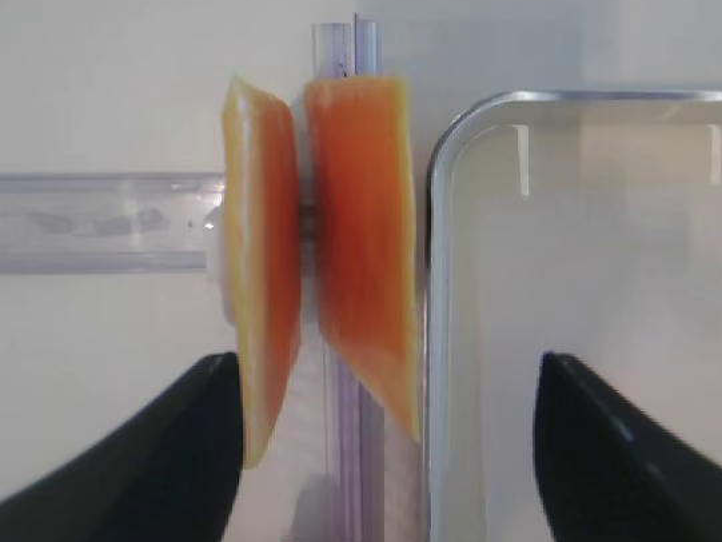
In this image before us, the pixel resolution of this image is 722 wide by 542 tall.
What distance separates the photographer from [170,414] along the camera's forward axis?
0.311 feet

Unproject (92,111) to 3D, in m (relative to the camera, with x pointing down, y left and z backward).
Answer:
(-0.055, 0.092, -0.227)

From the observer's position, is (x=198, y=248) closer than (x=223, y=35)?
No

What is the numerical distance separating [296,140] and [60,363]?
0.123 meters

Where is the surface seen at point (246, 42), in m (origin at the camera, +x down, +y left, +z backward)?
(-0.077, 0.039, -0.219)

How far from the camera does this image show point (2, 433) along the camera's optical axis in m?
0.261

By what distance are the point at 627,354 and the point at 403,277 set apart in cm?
14.4

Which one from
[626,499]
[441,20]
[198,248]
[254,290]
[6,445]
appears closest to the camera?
[626,499]

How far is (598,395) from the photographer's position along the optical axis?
0.098 metres

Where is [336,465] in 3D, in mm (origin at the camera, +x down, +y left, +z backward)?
(75, 9, -261)

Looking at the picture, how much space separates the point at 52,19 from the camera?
0.720 ft

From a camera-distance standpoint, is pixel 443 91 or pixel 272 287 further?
pixel 443 91

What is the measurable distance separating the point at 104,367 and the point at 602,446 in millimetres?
208

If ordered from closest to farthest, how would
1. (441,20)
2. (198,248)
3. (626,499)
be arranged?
(626,499) → (441,20) → (198,248)

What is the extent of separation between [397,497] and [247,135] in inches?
6.97

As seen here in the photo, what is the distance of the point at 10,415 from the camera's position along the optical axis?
0.851 feet

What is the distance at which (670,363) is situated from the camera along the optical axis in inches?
9.73

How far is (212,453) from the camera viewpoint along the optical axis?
0.341 ft

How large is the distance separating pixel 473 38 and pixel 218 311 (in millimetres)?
134

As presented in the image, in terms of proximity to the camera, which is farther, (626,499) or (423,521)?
(423,521)

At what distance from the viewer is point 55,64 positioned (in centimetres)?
22.3

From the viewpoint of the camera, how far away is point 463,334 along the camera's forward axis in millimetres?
247
